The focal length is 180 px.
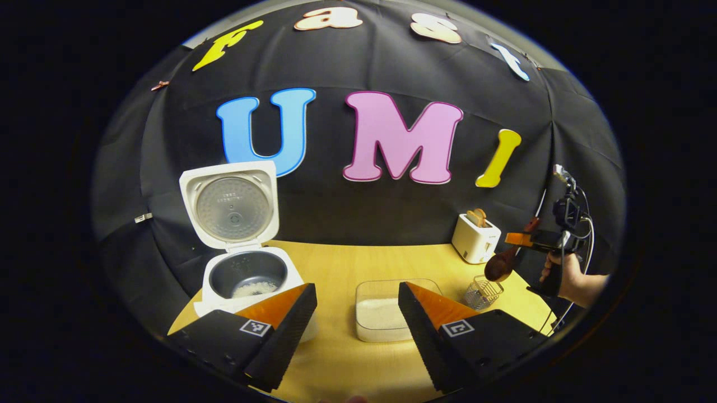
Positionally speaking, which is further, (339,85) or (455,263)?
(455,263)

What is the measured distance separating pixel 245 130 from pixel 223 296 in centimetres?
53.3

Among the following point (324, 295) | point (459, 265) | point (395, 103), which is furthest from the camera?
point (459, 265)

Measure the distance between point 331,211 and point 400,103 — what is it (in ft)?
1.52

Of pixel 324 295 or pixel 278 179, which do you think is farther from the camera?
pixel 278 179

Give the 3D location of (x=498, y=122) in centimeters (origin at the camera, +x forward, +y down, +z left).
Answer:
(43.6, -35.6, -51.5)

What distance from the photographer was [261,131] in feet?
1.47

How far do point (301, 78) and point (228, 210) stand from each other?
463 mm

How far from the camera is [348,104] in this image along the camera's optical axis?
1.398ft

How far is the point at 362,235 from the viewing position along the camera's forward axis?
0.71 meters

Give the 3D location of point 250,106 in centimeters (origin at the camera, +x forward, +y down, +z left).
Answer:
(39.3, -35.4, 33.0)

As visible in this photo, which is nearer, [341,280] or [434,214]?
[341,280]

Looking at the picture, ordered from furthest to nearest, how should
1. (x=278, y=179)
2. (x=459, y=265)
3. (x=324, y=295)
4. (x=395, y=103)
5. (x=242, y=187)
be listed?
(x=459, y=265) → (x=278, y=179) → (x=324, y=295) → (x=395, y=103) → (x=242, y=187)

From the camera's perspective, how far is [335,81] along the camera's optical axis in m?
0.39

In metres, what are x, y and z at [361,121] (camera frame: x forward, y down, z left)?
(0.454, -0.275, -0.008)

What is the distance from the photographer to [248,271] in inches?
16.76

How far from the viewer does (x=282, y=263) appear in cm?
40.7

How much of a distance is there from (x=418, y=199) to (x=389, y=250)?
28.6 centimetres

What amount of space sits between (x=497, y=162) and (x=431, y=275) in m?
0.56

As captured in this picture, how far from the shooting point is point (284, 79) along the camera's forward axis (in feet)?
1.21

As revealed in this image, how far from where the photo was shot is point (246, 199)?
1.264 feet

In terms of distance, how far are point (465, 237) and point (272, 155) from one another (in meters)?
0.80

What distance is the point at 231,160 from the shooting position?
48.1 cm
